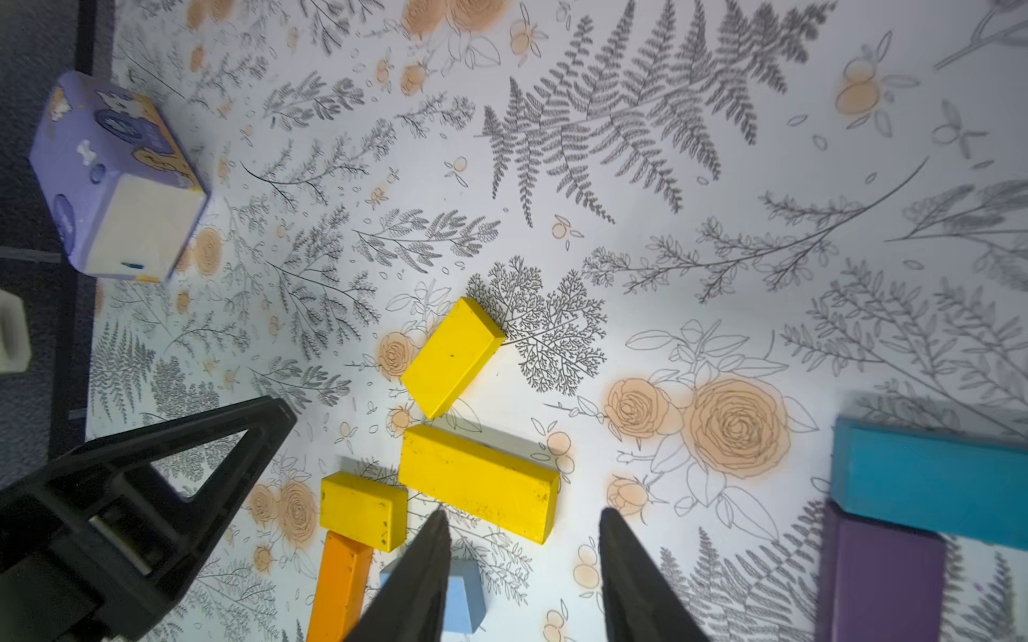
End to end, the long yellow block at (476,478) spans about 8.9 cm.
Measured in 3D, the distance from the long yellow block at (476,478) to the short yellow block at (362,504) is 8.4 cm.
From the purple block at (883,563) to the light blue block at (933,482) it is 3.0 cm.
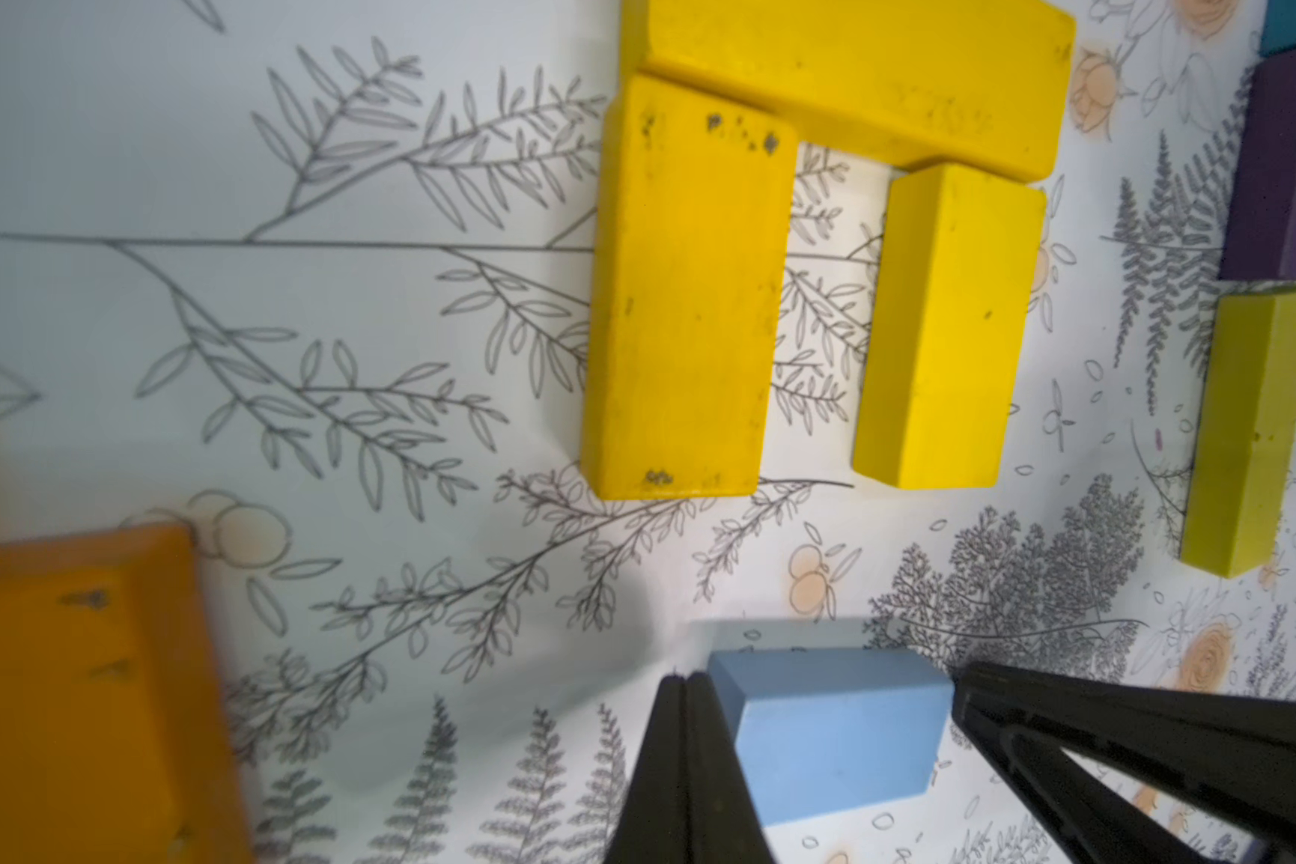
Measured in 3D, the distance from the short yellow leg block at (962,219) to the long yellow top block at (1261,326) is 14.0 cm.
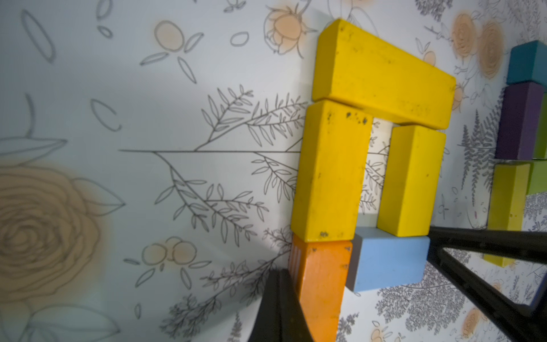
Measured in 3D, the distance from the light blue block at (388,258) to the orange block at (318,260) is 4.8 cm.
